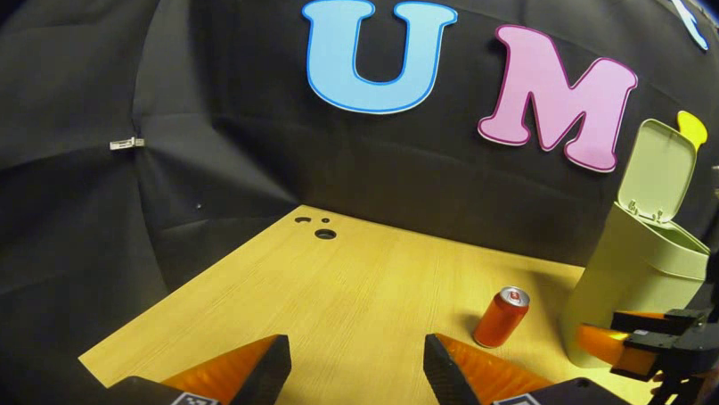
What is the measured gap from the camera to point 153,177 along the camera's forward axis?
61.7cm

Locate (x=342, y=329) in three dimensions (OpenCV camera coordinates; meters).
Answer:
(-0.026, 0.225, 0.404)

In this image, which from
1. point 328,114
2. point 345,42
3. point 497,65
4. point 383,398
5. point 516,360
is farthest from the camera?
point 328,114

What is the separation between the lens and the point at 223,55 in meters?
0.620

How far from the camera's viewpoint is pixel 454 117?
57.2 centimetres

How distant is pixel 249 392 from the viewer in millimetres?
85

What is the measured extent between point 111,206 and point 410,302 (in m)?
0.757

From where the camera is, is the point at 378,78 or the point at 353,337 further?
the point at 378,78

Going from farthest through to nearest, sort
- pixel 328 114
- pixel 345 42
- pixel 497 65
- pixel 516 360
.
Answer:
pixel 328 114 → pixel 345 42 → pixel 497 65 → pixel 516 360

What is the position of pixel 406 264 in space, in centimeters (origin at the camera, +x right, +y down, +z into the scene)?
(10.6, 15.6, 61.5)

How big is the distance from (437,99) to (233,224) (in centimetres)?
68.6

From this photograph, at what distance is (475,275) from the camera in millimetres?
600

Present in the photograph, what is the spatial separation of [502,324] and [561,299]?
0.298 meters

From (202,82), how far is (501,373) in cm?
86.8

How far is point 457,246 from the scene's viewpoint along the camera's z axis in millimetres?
726

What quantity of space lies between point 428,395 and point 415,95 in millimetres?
618

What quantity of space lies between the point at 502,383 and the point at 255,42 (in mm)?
813

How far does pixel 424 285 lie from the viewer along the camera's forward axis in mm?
544

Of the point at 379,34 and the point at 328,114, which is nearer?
the point at 379,34

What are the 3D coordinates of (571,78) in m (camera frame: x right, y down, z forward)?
(0.457, -0.309, 0.434)

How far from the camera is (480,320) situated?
409 millimetres

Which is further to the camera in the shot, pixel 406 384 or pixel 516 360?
pixel 516 360

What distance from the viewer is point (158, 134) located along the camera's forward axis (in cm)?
59.5
